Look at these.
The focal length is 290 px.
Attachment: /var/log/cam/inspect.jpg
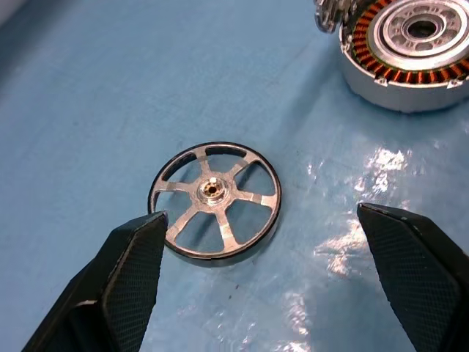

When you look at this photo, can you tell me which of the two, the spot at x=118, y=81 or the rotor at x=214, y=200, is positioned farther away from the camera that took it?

The spot at x=118, y=81 is the farther one.

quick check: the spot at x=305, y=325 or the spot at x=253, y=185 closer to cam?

Should be the spot at x=305, y=325.

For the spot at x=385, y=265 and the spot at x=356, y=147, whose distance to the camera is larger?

The spot at x=356, y=147 is more distant.

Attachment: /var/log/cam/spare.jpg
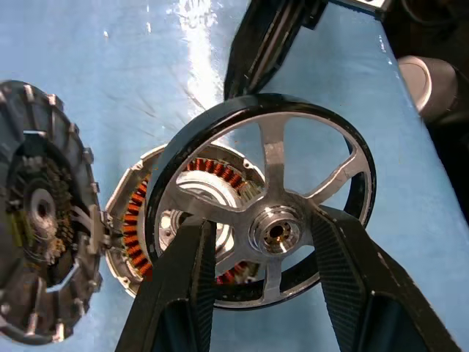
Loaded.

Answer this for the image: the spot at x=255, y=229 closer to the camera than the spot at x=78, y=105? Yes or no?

Yes

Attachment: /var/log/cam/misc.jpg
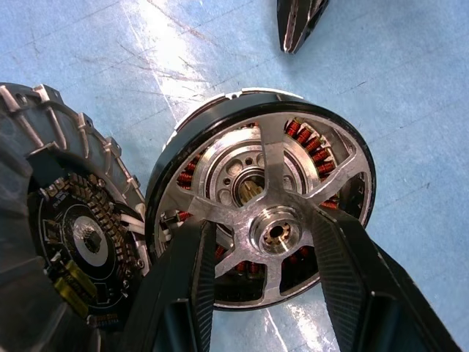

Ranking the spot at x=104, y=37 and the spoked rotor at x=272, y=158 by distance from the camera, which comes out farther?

Farther: the spot at x=104, y=37

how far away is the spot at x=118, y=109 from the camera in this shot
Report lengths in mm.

Close to 180 mm.

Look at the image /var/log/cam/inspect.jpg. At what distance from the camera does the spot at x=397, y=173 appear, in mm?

Roughly 169 mm from the viewpoint.

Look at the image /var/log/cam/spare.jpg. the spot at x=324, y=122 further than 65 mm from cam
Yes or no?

Yes

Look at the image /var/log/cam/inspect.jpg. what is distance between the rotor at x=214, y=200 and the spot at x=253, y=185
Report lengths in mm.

About 27 mm.

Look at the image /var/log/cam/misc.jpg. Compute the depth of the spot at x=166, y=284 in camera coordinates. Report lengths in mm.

Depth: 66 mm.

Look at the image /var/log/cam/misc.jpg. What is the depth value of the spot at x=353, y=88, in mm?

Close to 170 mm.

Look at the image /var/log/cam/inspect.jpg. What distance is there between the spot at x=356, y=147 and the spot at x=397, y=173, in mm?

Close to 29 mm.

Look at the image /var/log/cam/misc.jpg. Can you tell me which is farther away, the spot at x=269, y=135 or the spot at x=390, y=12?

It's the spot at x=390, y=12.

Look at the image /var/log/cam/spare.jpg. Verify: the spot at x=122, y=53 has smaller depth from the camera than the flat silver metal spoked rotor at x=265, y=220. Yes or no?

No

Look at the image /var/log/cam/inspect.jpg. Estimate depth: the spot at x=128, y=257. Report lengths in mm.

About 71 mm.

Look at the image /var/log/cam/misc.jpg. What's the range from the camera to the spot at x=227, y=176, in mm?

That's 108 mm.

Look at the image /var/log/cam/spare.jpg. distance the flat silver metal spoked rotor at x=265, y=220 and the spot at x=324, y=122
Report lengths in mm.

Best guess: 38 mm.

